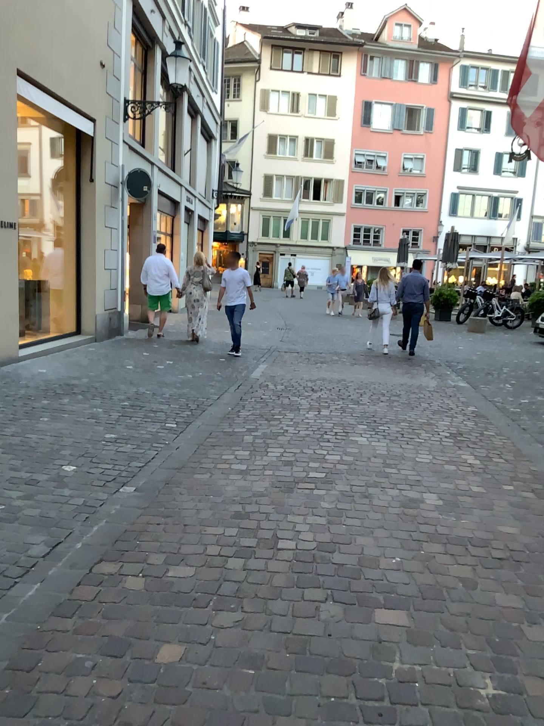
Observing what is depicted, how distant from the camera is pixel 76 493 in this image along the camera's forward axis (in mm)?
3539

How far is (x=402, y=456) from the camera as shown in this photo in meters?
4.45

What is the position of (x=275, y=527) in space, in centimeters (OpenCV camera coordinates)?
(2, 90, 314)

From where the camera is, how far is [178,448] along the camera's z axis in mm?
4496

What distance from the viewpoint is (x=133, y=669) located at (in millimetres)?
1995

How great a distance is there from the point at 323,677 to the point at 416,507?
1.67 meters

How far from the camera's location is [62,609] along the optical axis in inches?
92.3

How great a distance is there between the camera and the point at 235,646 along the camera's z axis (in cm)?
213

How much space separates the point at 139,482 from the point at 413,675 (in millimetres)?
2231

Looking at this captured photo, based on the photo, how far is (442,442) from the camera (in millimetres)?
4875

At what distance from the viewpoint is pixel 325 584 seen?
2570 millimetres

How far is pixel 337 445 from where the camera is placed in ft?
15.3

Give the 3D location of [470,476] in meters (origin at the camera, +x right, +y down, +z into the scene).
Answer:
(1.36, 0.82, 4.11)

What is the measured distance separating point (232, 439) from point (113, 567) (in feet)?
6.88

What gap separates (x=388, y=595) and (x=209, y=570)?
776mm

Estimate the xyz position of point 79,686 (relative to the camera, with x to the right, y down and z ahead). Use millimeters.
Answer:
(-602, 1041, 1899)

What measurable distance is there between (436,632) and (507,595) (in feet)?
1.55
